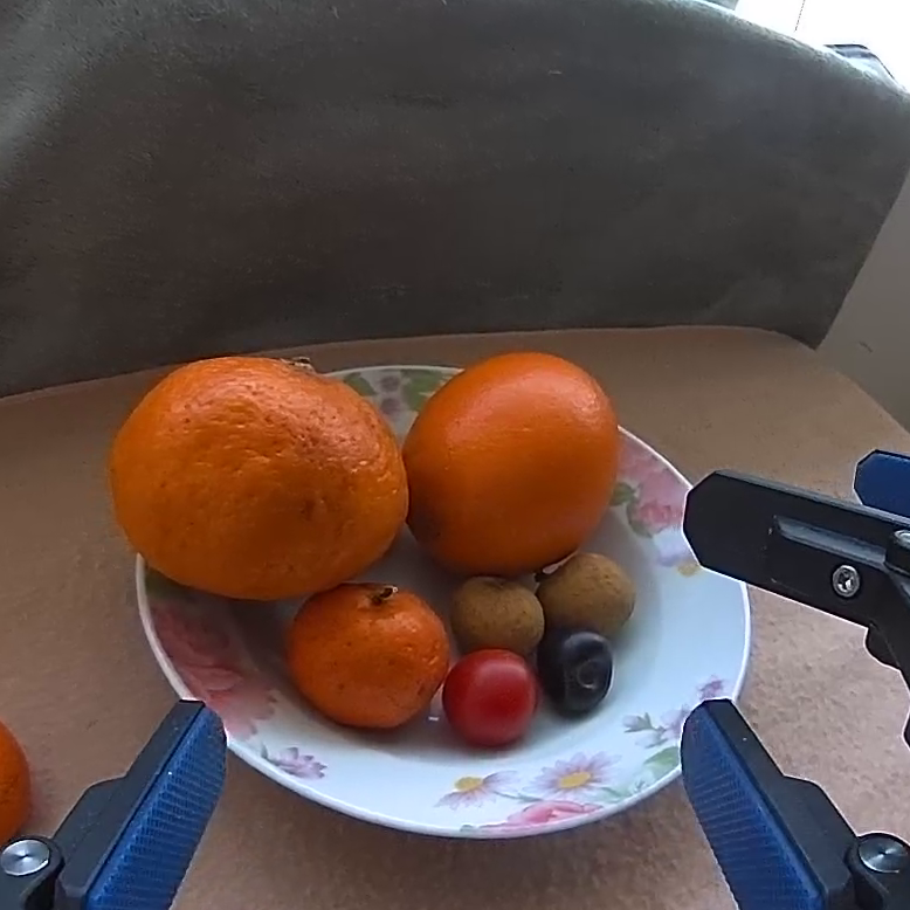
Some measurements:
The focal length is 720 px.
Q: Check whether the small red tomato located at (490,693) measures more than 6 cm from side to side.
A: Nope.
Q: Which one is more in the foreground, the grey blanket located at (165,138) or the flowered plate? Answer in a sentence.
A: Out of the grey blanket and the flowered plate, closest to the camera is the flowered plate.
